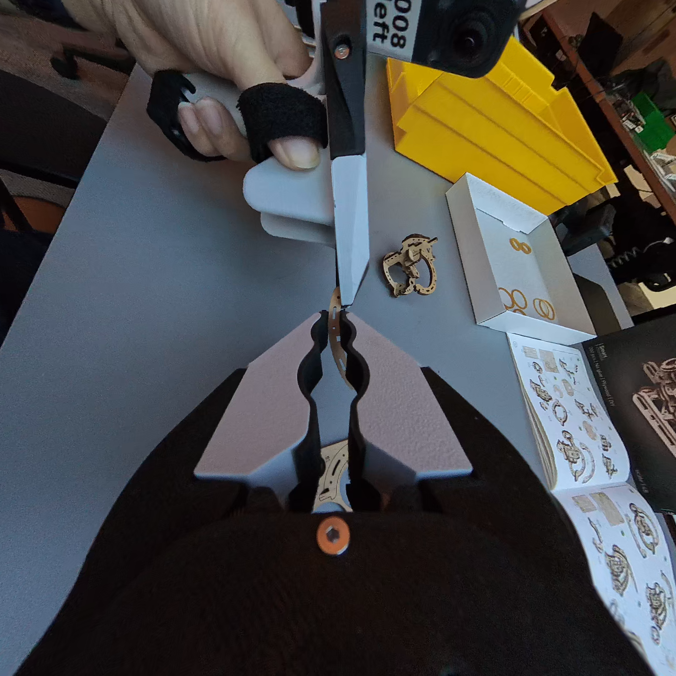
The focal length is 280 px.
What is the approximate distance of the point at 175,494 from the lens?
0.198 feet

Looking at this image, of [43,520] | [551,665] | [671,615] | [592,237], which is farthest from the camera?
[592,237]

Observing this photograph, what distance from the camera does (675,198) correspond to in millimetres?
1293

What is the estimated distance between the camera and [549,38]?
1949 millimetres

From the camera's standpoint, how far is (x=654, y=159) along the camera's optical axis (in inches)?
56.28

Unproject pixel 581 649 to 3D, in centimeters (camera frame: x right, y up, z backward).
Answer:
(3.3, -4.2, -3.9)

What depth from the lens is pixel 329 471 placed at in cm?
17.0

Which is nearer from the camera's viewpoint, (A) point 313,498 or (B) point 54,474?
(B) point 54,474

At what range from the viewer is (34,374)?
129mm

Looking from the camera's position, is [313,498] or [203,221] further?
[203,221]

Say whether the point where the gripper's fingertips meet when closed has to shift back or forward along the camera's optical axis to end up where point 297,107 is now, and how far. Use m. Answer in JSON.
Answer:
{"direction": "back", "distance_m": 0.033}

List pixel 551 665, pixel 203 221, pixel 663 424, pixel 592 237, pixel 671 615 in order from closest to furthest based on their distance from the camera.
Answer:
pixel 551 665
pixel 203 221
pixel 671 615
pixel 663 424
pixel 592 237

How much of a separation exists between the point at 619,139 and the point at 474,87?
203.9cm

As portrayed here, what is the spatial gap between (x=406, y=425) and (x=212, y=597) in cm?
5.2

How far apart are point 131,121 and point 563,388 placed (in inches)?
18.21

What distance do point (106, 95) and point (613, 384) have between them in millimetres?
1611

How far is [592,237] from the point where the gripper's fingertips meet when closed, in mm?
504

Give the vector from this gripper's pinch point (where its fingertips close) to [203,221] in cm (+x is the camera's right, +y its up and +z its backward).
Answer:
(-9.1, 6.7, -4.1)

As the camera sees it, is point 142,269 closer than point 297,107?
No

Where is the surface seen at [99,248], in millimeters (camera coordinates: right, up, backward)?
(-134, 50, -159)

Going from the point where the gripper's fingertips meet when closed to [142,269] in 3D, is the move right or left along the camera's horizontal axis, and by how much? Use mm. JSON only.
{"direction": "left", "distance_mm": 113}

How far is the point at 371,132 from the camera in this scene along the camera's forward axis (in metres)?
0.336

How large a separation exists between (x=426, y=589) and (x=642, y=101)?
267.2 centimetres

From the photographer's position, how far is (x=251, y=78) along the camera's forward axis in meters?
0.123

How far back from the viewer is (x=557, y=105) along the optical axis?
0.449 m

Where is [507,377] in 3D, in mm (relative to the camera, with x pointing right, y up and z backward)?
(170, -40, -285)

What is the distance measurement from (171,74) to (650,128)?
2.489m
